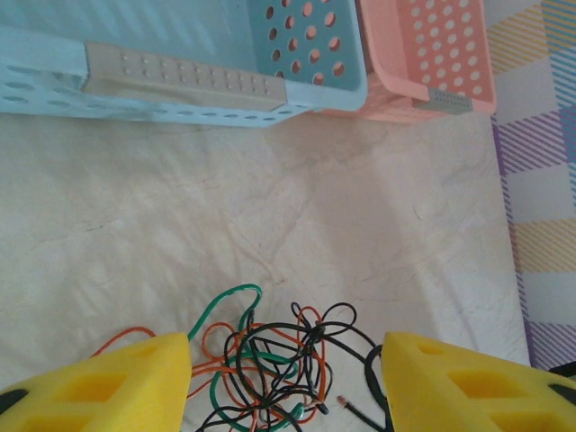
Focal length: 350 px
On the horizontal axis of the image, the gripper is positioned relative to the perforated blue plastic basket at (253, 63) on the right.
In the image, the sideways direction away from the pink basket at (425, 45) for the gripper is left.
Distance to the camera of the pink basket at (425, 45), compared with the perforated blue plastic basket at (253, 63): farther.
